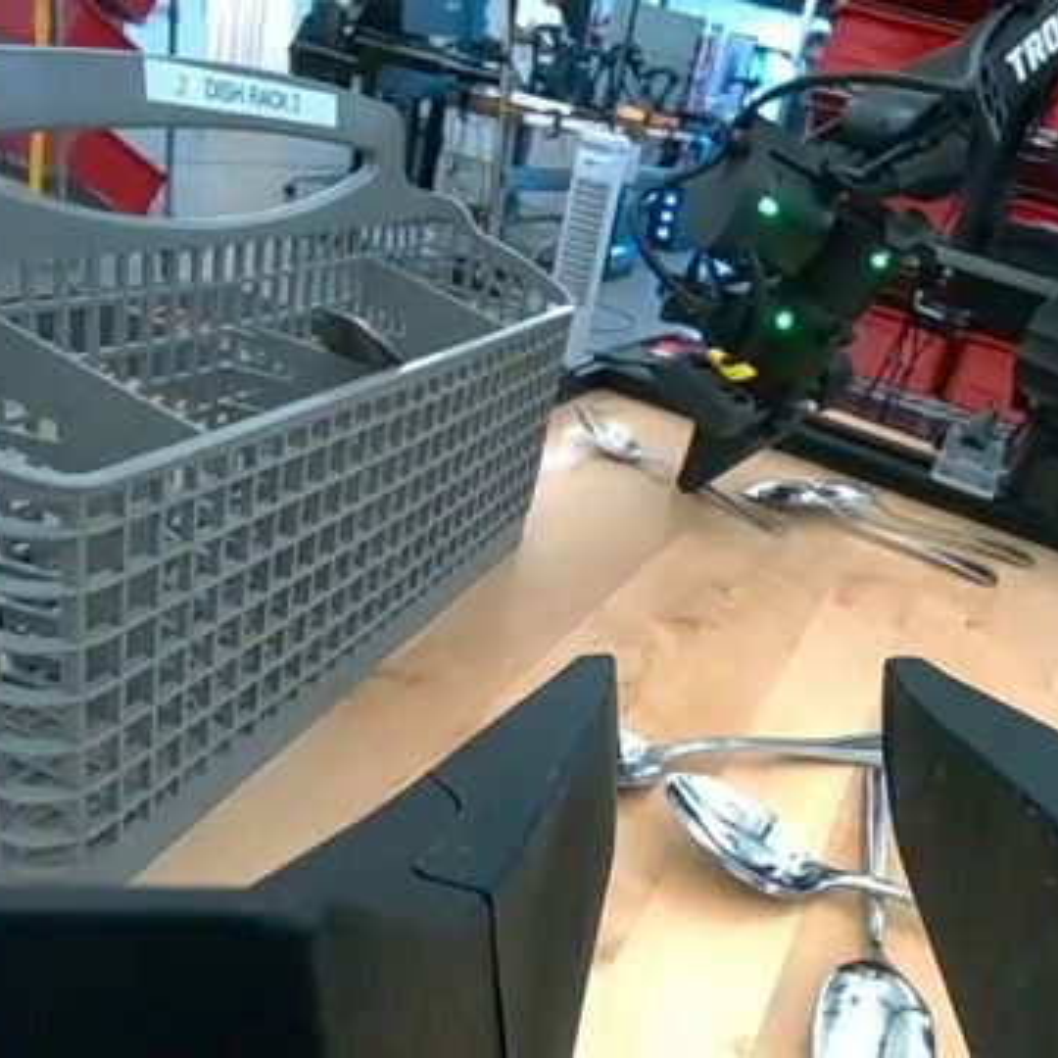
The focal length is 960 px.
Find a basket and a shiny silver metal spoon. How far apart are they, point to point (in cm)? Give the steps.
Basket: pixel (139, 512), depth ≈ 22.3 cm
Shiny silver metal spoon: pixel (871, 1003), depth ≈ 27.9 cm
Offset in the image plane ≈ 23.3 cm
Depth offset = 27.9 - 22.3 = 5.6 cm
Straight-line distance = √(offset in the image plane² + depth offset²) = √(23.3² + 5.6²) = 24.0 cm
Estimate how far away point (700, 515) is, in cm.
61.1
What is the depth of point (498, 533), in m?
0.478
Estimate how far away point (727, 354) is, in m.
0.570
